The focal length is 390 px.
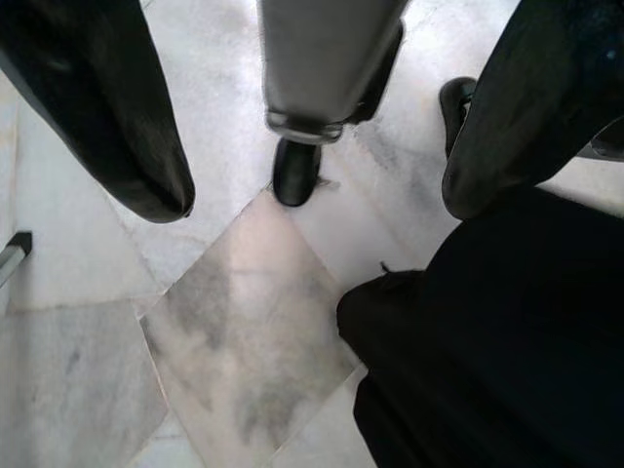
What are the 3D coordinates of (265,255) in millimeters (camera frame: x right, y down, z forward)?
(-73, 21, 620)

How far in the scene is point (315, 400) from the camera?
638 mm

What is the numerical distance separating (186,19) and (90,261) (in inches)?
16.09

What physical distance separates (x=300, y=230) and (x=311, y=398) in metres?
0.279

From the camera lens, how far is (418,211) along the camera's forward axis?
0.624 meters

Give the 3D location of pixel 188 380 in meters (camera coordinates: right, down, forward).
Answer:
(-0.199, 0.224, 0.623)

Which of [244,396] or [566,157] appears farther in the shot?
[244,396]

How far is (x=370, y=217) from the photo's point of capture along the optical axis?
2.042 ft

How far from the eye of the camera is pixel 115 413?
617 mm

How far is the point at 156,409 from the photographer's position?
621mm

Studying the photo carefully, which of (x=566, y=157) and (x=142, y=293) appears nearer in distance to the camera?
(x=566, y=157)

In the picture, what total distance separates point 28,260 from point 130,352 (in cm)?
21.4

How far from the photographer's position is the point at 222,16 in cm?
59.0

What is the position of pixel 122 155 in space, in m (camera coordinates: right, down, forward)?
(-0.033, -0.015, 0.067)

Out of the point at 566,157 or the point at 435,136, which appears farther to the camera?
the point at 435,136

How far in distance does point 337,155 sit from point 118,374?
1.639 feet

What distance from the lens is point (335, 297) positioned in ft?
2.067

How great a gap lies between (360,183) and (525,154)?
556 millimetres

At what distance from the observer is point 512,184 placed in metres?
0.077

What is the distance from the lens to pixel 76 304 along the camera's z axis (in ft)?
1.989

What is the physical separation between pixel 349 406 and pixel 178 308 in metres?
0.325
